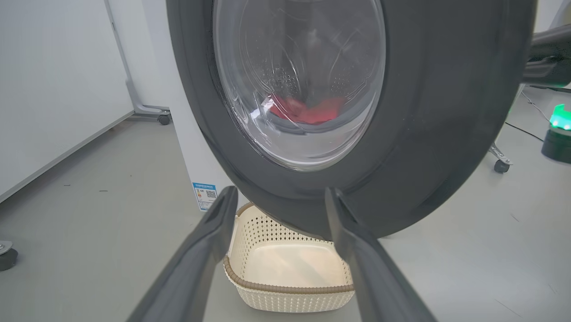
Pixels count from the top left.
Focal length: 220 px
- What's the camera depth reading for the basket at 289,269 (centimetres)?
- 54.1 cm.
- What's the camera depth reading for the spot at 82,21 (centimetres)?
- 86.7 cm.
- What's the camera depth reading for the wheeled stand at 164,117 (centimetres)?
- 126.6 cm.
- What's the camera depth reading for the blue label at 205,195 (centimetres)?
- 62.9 cm.
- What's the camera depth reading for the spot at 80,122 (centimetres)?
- 92.1 cm.
